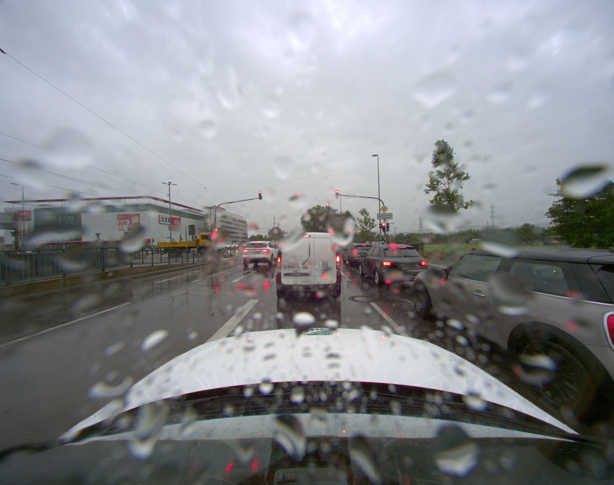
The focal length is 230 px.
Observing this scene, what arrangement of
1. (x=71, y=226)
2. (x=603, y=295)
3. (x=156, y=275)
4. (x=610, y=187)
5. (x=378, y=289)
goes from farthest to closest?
(x=610, y=187) > (x=71, y=226) > (x=156, y=275) > (x=378, y=289) > (x=603, y=295)

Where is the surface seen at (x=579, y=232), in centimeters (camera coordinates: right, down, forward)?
(3248, -107, 2787)

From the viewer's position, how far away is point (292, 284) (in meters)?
5.82

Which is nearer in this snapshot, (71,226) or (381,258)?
(381,258)

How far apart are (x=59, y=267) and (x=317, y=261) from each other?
879 cm

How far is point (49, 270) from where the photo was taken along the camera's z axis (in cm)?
743

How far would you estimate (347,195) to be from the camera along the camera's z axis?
23242mm

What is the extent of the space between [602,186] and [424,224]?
23.6 metres

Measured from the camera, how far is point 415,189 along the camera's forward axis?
21.9 m

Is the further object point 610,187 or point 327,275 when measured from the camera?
point 610,187

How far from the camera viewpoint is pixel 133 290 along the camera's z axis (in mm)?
10728

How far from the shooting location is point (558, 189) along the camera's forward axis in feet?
103

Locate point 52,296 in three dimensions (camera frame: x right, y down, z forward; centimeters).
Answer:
(-773, 164, 686)

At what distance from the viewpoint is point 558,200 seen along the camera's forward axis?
102 ft

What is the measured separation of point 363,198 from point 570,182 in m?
29.6

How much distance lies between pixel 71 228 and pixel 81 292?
17423mm

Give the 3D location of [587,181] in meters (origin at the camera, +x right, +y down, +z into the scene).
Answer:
(36.48, -7.75, 30.37)

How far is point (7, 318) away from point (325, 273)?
8.68 metres

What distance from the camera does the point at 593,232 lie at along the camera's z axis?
27.1 m

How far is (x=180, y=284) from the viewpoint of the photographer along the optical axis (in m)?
14.7

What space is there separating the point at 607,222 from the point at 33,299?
47.1 m

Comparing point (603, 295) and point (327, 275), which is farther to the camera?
point (327, 275)

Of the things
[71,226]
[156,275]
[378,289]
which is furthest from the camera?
[71,226]
